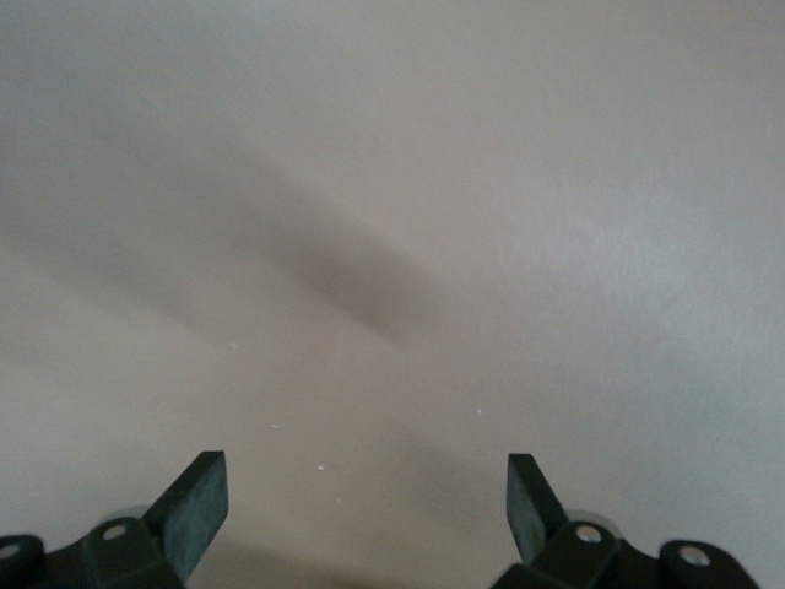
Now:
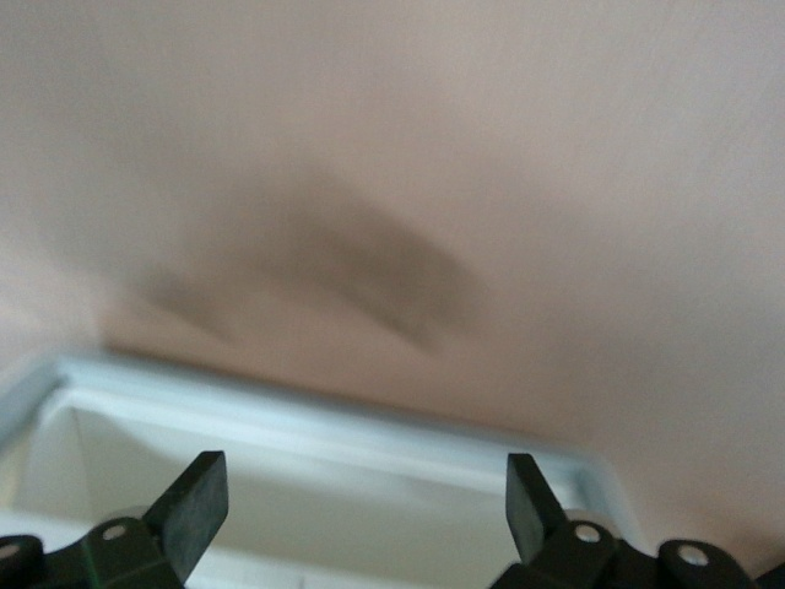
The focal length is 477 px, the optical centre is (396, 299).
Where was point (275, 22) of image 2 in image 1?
[340, 550]
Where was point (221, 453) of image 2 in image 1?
on the gripper
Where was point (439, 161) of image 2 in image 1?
out of view
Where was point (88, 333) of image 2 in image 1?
out of view
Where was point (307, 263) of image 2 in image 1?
out of view
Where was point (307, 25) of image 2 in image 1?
[358, 553]
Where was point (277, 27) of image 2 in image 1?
[341, 552]
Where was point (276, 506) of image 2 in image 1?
out of view
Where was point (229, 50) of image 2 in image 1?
[311, 559]
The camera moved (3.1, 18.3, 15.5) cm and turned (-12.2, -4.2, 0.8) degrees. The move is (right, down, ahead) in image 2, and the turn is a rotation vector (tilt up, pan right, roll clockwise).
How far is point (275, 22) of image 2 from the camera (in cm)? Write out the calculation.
In image 1: (340, 550)
Lens distortion: small
Corrected for the turn = (340, 550) rotated by (12.2, 4.2, -0.8) degrees = (381, 431)
Shift in y = 431 - 22 = 409 px
Pixels from centre = 431 - 299 = 132 px
Depth = (focal length · move down - pixels from centre · move ahead) / shift = (477 · 18.3 - 132 · 15.5) / 409 = (8729.1 - 2046) / 409 = 6683.1 / 409 = 16.3 cm
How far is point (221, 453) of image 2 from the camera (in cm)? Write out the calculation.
In image 1: it moves with the camera, so can't triangulate
Depth by eye ≈ 14.6 cm
